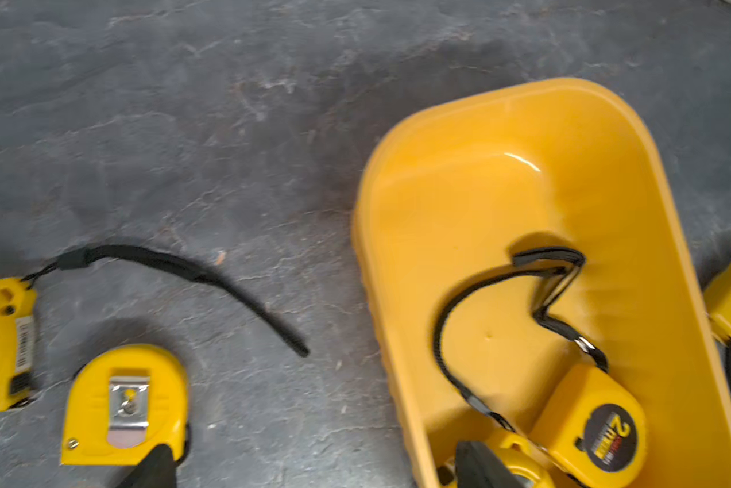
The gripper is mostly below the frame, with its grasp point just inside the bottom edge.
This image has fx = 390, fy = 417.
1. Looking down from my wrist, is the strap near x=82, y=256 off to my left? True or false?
True.
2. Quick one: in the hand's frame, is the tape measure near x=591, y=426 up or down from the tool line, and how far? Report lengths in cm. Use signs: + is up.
-10.0
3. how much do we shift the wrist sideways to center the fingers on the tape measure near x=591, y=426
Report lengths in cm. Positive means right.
16.4
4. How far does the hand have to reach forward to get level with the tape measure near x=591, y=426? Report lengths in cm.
9.5
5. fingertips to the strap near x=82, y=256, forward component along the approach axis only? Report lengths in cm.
12.4
